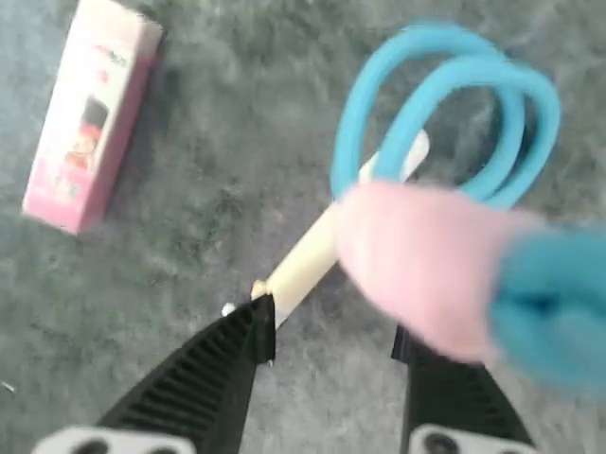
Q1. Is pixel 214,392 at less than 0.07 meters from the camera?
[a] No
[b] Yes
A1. [a] No

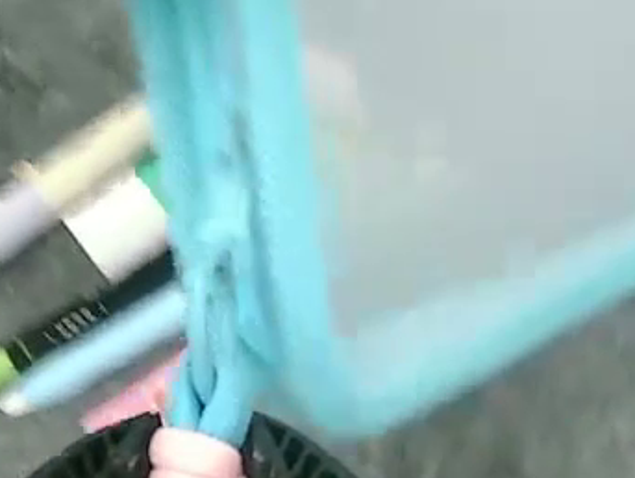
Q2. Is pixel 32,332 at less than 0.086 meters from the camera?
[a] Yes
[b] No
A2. [b] No

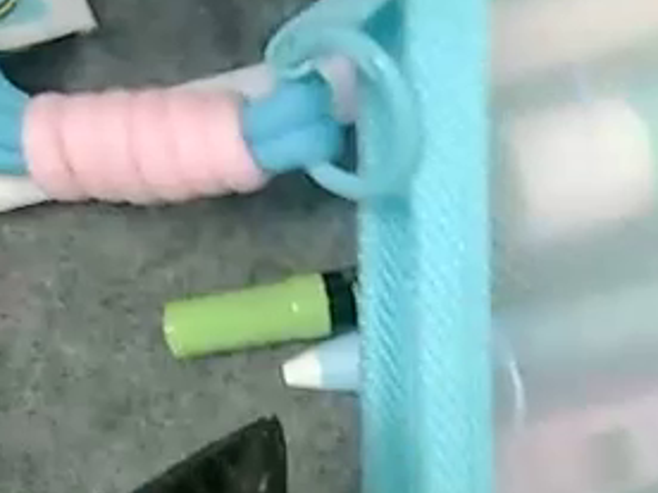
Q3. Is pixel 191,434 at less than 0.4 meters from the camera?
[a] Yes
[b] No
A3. [a] Yes

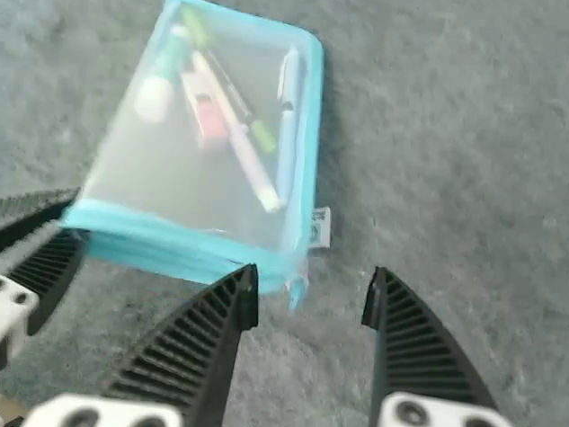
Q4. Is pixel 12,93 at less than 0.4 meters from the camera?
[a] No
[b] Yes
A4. [b] Yes

